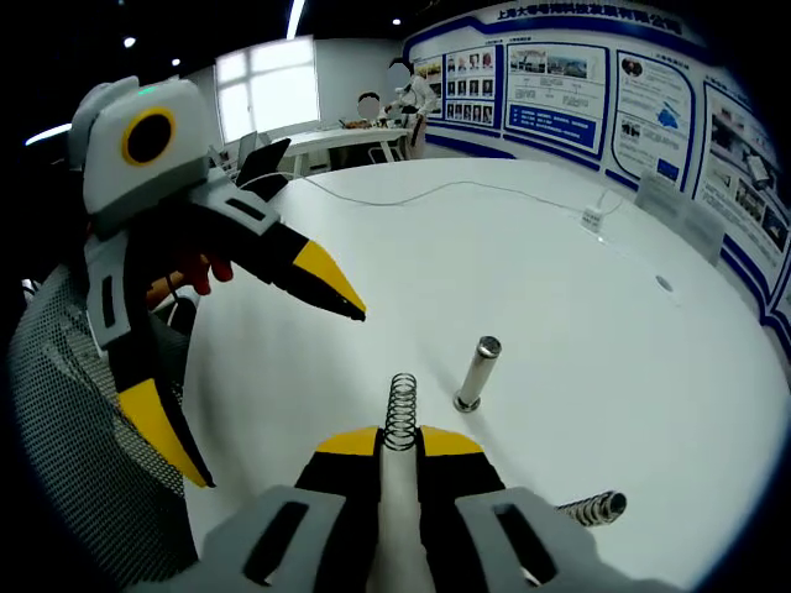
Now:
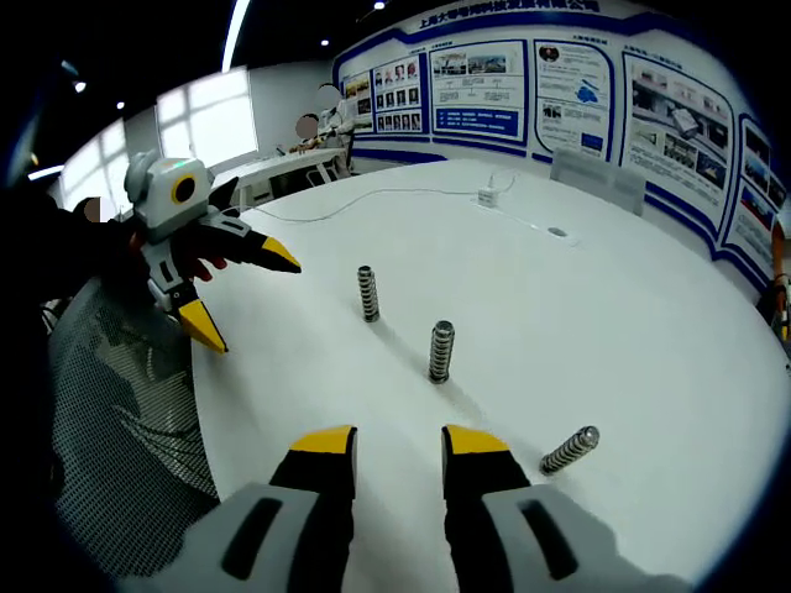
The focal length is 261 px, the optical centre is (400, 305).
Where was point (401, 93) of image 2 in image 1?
[474, 82]
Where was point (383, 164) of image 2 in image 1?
[449, 153]
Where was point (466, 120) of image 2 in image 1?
[541, 121]
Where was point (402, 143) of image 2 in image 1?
[470, 135]
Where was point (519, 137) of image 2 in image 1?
[594, 150]
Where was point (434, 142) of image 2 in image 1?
[505, 139]
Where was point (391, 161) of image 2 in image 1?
[457, 151]
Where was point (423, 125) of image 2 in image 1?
[495, 119]
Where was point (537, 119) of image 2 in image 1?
[614, 134]
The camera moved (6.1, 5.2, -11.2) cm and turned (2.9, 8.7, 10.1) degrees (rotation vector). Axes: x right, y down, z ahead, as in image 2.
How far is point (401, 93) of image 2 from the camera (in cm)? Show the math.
Match in image 1: (474, 82)
Lens distortion: too large to triangulate
Depth: about 248.9 cm
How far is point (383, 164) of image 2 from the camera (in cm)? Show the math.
Match in image 1: (449, 153)
Lens distortion: too large to triangulate
Depth: about 346.7 cm
